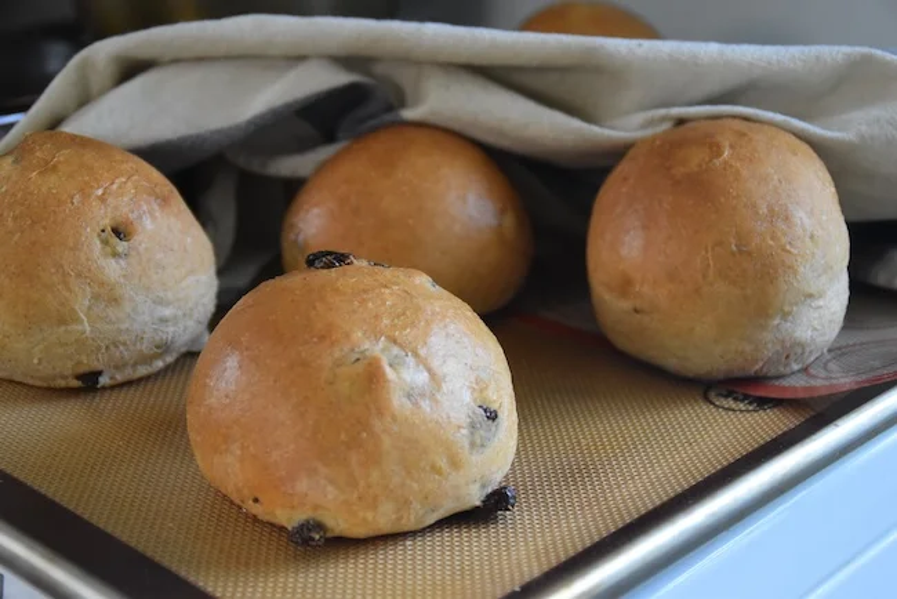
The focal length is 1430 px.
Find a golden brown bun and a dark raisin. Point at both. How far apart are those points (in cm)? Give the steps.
Golden brown bun: at (352, 403), depth ≈ 35.1 cm
Dark raisin: at (494, 504), depth ≈ 36.8 cm
Difference in the image plane ≈ 4.5 cm
Depth difference = 36.8 − 35.1 = 1.7 cm
Distance = √(difference in the image plane² + depth difference²) = √(4.5² + 1.7²) = 4.8 cm
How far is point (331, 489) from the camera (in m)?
0.35
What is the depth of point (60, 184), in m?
0.43
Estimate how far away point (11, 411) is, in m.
0.42
